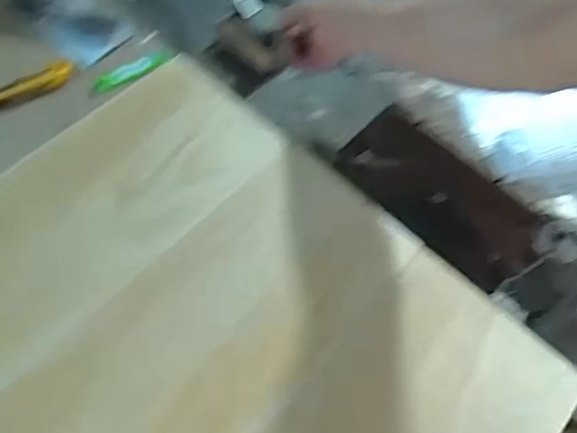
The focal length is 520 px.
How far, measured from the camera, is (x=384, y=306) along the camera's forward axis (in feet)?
1.834

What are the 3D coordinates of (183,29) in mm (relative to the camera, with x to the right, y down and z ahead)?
(-357, -635, 1726)

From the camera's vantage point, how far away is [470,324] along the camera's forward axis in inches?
21.61

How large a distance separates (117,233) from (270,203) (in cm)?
16.7

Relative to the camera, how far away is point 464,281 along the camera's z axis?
1.835ft

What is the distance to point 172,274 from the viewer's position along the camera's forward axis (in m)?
0.547

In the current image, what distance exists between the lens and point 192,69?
0.647 meters

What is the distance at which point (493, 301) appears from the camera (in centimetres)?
55.6

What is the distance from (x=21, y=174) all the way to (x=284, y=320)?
1.055 ft

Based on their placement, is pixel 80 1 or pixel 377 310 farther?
pixel 80 1

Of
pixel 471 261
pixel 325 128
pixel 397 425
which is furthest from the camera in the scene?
pixel 325 128

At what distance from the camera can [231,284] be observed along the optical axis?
0.555 metres

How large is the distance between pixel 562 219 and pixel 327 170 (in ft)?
1.128

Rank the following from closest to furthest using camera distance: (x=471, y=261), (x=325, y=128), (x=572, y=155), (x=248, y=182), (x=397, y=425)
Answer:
(x=397, y=425) → (x=248, y=182) → (x=572, y=155) → (x=471, y=261) → (x=325, y=128)

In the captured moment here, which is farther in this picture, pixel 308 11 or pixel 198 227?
pixel 308 11

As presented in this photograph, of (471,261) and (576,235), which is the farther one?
(471,261)

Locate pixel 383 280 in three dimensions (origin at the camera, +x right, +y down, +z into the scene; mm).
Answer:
(101, 67, 564)

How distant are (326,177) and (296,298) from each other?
141mm

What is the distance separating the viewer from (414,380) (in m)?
0.540

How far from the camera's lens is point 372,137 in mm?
930

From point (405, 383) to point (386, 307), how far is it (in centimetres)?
7.6

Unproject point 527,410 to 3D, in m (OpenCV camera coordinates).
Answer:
(0.225, 0.182, 0.515)

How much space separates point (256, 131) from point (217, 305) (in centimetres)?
20.8
